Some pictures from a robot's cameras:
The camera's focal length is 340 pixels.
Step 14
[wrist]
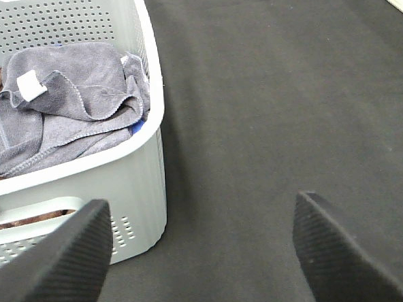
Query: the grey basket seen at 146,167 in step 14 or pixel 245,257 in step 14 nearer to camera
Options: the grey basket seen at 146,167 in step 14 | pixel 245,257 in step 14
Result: the grey basket seen at 146,167 in step 14
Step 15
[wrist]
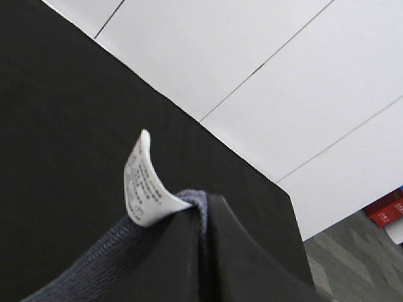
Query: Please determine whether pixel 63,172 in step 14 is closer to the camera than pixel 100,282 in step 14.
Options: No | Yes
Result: No
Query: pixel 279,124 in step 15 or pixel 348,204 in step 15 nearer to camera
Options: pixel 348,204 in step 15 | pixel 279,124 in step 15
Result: pixel 279,124 in step 15
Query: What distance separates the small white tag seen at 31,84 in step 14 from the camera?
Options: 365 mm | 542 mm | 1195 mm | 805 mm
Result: 365 mm
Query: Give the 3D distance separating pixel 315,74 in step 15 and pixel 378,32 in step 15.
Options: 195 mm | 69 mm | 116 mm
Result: 195 mm
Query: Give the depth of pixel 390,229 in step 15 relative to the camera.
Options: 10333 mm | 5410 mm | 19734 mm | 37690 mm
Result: 5410 mm
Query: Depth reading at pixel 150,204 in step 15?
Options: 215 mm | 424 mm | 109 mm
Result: 109 mm
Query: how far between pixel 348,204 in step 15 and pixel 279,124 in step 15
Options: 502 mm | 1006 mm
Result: 502 mm
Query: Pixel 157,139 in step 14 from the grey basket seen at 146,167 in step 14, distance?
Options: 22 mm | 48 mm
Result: 22 mm
